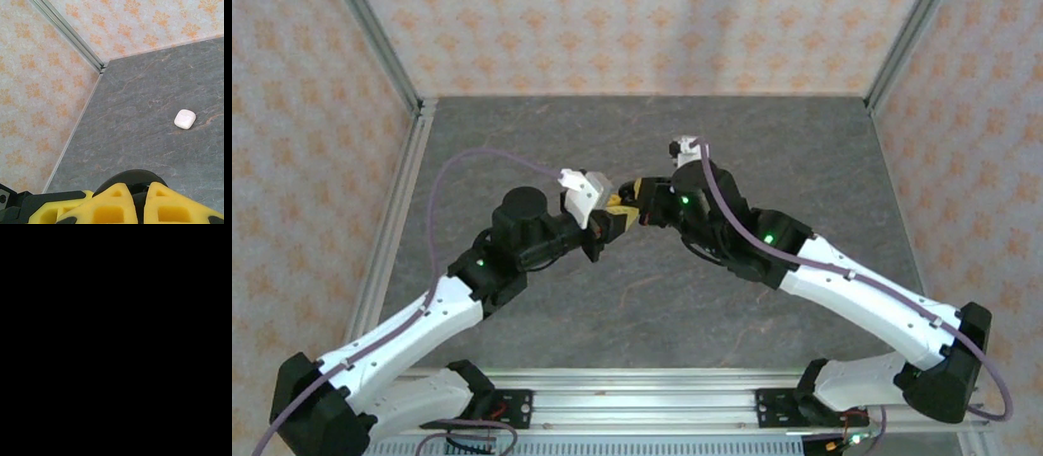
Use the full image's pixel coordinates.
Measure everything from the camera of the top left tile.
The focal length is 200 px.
teleop here, will the white case at pixel (185,119) fit between the pads at 80 mm open?
Answer:
yes
How far into the scene is the white case at pixel (185,119), counting from the camera?
Answer:
Depth: 459 mm.
